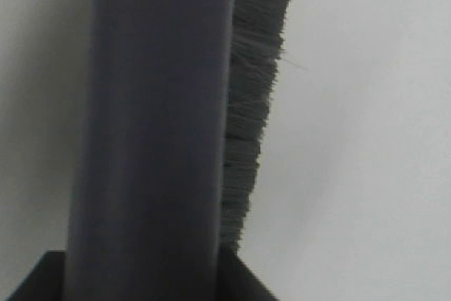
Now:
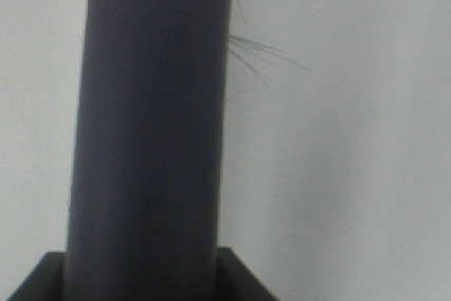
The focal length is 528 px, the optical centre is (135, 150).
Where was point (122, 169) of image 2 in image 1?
moved
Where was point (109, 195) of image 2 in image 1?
moved
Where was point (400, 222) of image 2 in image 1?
out of view
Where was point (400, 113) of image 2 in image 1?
out of view
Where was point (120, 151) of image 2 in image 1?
moved
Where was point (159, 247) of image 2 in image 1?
moved
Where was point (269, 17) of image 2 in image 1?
out of view
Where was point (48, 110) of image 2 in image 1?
[445, 252]
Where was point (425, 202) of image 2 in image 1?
out of view
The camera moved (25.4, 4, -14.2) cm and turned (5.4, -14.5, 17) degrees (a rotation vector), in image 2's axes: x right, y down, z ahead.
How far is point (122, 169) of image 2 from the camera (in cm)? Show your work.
In image 1: it moved, so can't triangulate
Estimated depth ~ 9.4 cm
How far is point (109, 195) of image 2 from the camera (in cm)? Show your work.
In image 1: it moved, so can't triangulate
Estimated depth ~ 9.5 cm
